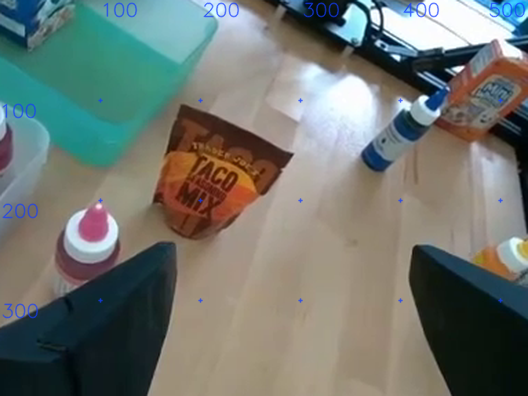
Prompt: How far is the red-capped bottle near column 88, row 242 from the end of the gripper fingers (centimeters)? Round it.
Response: 16 centimetres

